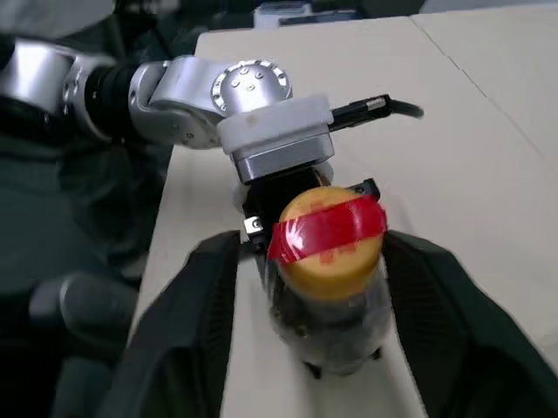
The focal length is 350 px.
Where along the depth axis is pixel (x=15, y=80), counting from the camera?
1: 103.3 cm
2: 24.2 cm
3: 50.0 cm
Answer:
2
At what distance from the camera does pixel (x=42, y=124) appear?
1: 115.6 cm
2: 54.5 cm
3: 12.1 cm
4: 25.7 cm
Answer:
4
How far away does pixel (x=281, y=16) sit from the point where this was shot?
1: 99.2 cm
2: 52.6 cm
3: 27.9 cm
Answer:
1
Depth reading at pixel (x=377, y=259)?
1: 9.7 cm
2: 6.9 cm
Answer:
1
How far is pixel (x=193, y=131) from where the picture was taken?
1: 12.0 cm
2: 23.3 cm
Answer:
2
If I drew a straight line from pixel (x=15, y=80) to pixel (x=377, y=259), how long would it be?
1: 28.0 cm
2: 89.6 cm
3: 50.1 cm
4: 160.3 cm
Answer:
1
